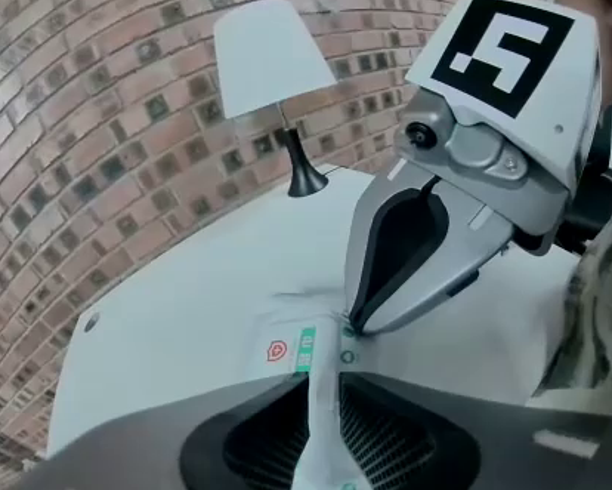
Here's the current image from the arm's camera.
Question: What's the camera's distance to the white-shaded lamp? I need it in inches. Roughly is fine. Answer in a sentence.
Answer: The estimated depth of the white-shaded lamp from the camera is 12in.

